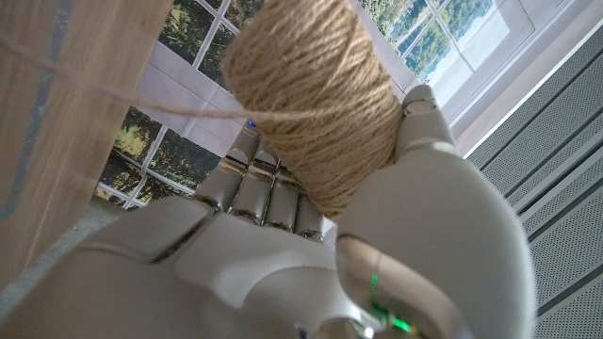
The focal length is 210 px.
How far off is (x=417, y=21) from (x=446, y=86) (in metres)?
0.194

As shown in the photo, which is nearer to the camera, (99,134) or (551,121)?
(99,134)

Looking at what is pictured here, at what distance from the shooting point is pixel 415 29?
53.0cm

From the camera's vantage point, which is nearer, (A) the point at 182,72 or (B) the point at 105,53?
(B) the point at 105,53

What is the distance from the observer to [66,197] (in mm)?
431

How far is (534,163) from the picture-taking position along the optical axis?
3.622 ft

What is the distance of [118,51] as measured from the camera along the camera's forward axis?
0.341m

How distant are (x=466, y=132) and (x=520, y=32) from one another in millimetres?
266

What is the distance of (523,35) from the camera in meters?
0.581

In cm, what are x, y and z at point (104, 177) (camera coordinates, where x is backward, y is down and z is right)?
(-55.2, 0.1, -53.1)

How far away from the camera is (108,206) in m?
0.585

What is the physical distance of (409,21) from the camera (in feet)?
1.705

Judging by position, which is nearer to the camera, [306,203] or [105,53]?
[306,203]

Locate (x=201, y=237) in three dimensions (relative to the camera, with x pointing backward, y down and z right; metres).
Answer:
(-0.064, 0.017, -0.032)

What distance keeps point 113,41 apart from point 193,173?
326 mm

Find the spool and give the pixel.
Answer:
[316, 94]

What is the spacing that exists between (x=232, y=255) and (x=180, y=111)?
0.565 m

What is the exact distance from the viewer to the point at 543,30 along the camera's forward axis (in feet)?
1.919
